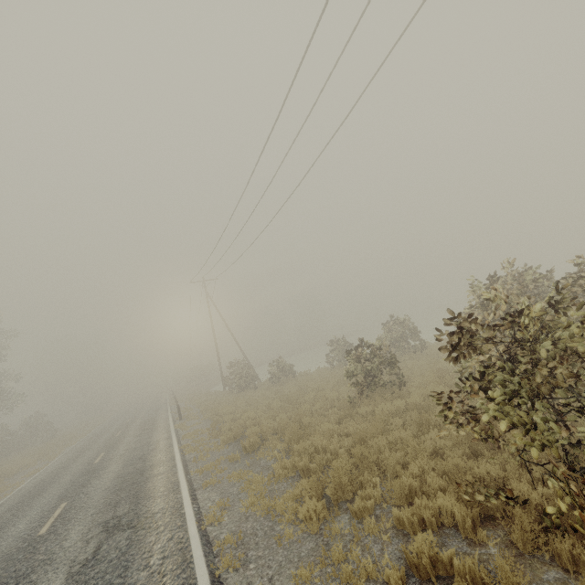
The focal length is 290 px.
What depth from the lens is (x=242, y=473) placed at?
8.41 m

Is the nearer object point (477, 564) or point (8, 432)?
point (477, 564)

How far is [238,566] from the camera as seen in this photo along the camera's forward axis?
15.9 ft

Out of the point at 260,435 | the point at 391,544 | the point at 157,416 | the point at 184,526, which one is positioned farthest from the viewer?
the point at 157,416

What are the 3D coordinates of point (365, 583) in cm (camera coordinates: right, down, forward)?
(98, 391, 393)

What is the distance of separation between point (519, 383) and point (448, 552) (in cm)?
232

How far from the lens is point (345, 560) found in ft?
14.4

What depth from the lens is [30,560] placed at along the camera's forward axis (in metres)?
6.65

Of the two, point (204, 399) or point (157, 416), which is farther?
point (204, 399)

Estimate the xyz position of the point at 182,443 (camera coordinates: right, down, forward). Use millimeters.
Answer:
(-5342, 7338, 14188)

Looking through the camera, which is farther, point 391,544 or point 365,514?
point 365,514

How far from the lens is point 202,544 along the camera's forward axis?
221 inches

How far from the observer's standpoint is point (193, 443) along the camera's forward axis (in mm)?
13734

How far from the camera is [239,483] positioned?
26.4ft

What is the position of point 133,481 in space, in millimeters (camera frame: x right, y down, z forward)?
(-5507, 6554, 10156)

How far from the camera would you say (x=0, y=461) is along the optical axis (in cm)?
2614

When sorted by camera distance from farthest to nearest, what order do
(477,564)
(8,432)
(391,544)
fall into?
(8,432) → (391,544) → (477,564)

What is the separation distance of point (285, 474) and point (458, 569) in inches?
194

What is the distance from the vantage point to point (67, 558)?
632 cm

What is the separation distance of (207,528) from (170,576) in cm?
140

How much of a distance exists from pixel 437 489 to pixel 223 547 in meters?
4.07
